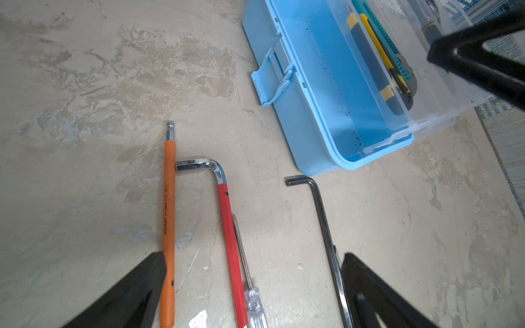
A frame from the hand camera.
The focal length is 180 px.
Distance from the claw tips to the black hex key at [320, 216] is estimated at 166 millimetres.
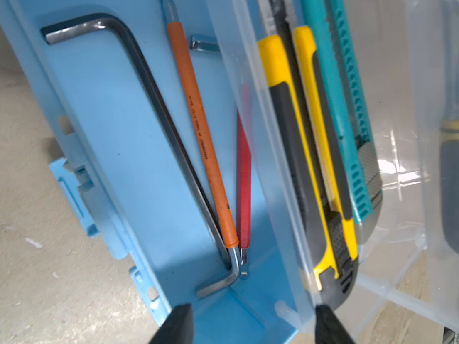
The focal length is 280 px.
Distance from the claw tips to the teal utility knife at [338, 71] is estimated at 124 millimetres.
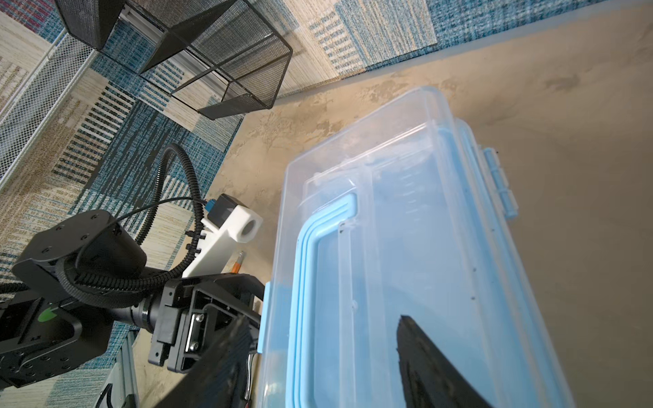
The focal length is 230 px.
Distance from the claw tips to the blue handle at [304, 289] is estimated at 33 millimetres.
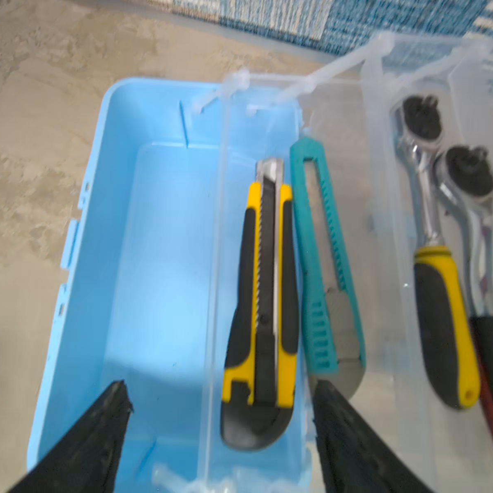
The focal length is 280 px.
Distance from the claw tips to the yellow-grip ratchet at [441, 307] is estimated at 107 millimetres.
